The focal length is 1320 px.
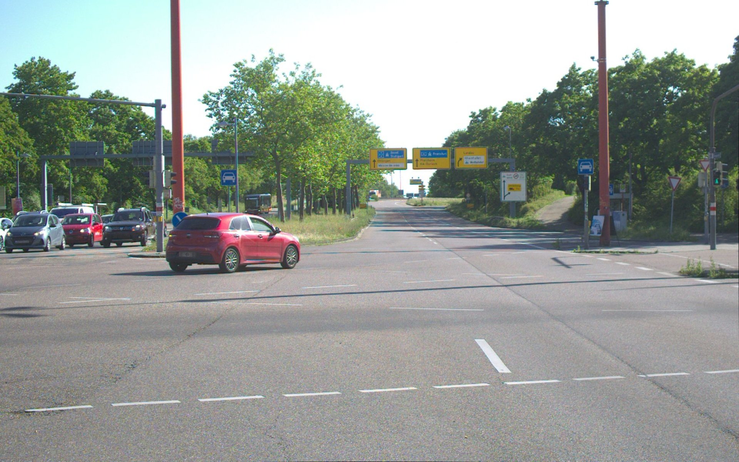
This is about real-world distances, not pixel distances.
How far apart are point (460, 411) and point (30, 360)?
17.0 feet

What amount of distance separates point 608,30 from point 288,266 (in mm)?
26098

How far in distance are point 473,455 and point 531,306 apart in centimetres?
1238

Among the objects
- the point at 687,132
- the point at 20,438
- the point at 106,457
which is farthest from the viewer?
the point at 687,132

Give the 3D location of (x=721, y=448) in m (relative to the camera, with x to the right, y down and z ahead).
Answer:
(2.34, 1.46, 8.73)

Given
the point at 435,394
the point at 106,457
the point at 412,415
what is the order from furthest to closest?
the point at 435,394
the point at 412,415
the point at 106,457

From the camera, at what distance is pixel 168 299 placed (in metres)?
22.2

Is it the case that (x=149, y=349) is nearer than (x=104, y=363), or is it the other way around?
(x=104, y=363)

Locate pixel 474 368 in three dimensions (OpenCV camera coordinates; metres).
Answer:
(1.05, 1.39, 12.95)

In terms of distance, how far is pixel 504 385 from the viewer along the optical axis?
1177 cm

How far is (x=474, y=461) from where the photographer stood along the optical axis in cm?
823

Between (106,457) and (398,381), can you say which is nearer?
(106,457)

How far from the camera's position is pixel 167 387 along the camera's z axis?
38.0 ft

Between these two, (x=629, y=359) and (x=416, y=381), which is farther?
(x=629, y=359)

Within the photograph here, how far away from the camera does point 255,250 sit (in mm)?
32105

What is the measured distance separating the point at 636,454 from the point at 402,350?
6015 millimetres

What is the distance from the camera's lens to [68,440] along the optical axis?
9031mm

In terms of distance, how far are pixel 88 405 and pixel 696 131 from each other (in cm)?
6592

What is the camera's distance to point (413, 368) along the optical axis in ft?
42.5

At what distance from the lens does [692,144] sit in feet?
247

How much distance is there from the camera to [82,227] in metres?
57.0

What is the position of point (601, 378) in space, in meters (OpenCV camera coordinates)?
(2.18, 1.40, 12.26)

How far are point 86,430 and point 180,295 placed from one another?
13.8 metres
